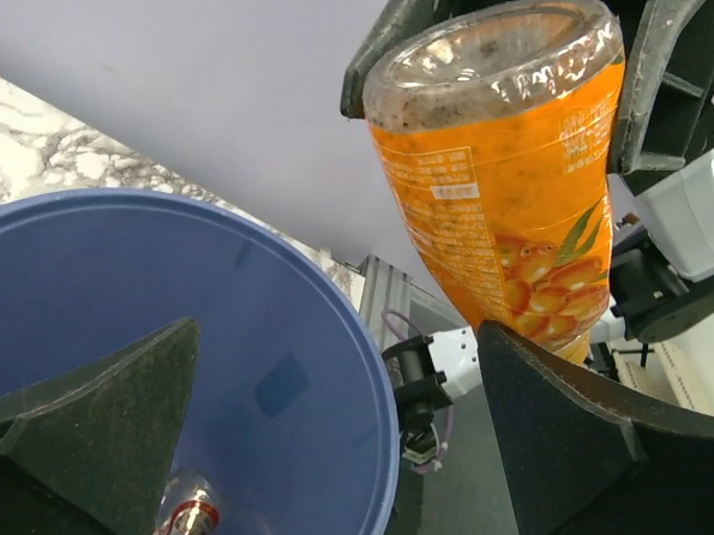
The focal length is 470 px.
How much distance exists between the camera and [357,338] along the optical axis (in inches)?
12.30

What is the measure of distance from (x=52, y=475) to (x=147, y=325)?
0.998 feet

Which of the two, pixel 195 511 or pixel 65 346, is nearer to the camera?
pixel 65 346

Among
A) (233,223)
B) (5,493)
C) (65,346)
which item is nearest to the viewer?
(5,493)

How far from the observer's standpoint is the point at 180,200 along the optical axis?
0.974 ft

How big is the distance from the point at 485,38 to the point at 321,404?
266mm

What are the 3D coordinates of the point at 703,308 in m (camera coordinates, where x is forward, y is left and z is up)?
(0.430, -0.322, -0.038)

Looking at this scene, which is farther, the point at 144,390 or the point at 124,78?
the point at 124,78

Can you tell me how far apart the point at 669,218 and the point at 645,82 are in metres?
0.309

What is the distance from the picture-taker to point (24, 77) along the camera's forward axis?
2.272 feet

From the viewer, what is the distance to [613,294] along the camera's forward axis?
46.8 centimetres

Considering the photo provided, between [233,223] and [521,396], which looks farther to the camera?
[233,223]

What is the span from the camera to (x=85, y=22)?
2.092 ft

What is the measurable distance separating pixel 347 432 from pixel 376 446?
3.2 cm

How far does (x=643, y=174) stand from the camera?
12.19 inches

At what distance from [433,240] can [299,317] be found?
22.3 cm

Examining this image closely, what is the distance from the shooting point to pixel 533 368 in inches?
4.03

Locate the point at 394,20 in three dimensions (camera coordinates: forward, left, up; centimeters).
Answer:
(13.9, -1.1, 7.3)

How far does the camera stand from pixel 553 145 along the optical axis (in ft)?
0.322

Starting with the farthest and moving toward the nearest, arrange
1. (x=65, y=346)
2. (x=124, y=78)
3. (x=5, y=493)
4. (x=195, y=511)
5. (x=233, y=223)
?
(x=124, y=78), (x=195, y=511), (x=65, y=346), (x=233, y=223), (x=5, y=493)

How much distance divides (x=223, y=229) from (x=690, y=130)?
0.258m

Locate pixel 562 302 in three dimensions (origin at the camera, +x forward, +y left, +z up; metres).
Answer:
(0.125, -0.055, -0.009)

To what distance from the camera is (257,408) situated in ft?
1.245
